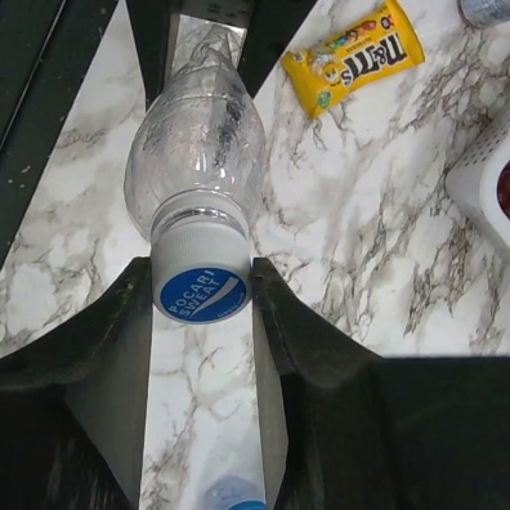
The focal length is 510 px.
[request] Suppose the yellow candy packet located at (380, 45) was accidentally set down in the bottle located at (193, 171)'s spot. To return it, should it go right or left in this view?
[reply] Right.
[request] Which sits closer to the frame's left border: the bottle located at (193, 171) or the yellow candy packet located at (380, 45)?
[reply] The bottle.
